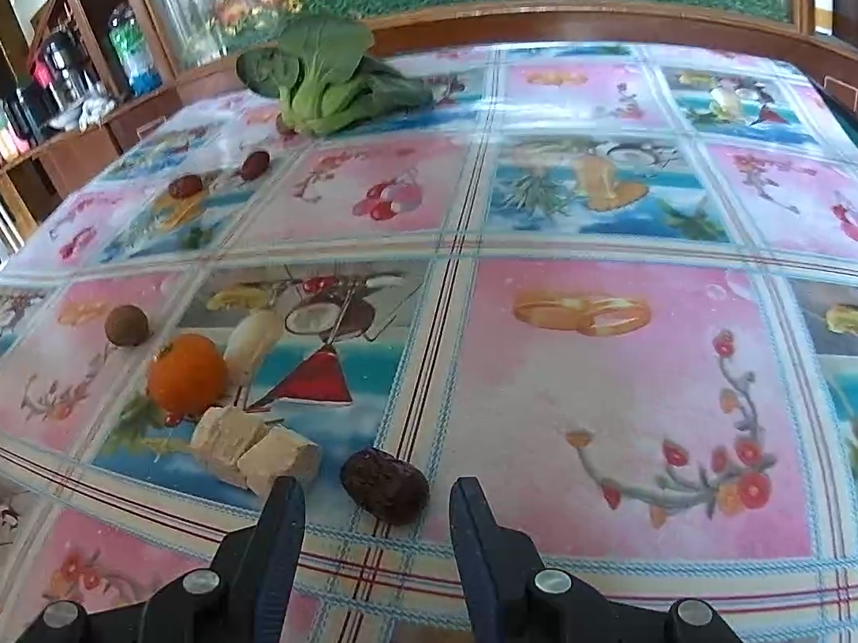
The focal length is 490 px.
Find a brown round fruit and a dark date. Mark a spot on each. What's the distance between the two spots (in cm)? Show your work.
Brown round fruit: pixel (124, 325), depth ~ 22.1 cm
Dark date: pixel (386, 486), depth ~ 13.0 cm
Difference across the image ~ 13.9 cm
Depth difference = 22.1 - 13.0 = 9.1 cm
Straight-line distance = sqrt(difference across the image**2 + depth difference**2) = sqrt(13.9**2 + 9.1**2) = 16.6 cm
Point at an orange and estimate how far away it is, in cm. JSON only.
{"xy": [187, 373], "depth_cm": 17.3}
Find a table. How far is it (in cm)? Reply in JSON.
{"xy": [617, 317], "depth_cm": 16.8}
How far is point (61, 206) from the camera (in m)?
0.431
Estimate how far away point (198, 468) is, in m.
0.167
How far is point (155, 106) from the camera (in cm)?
122.4
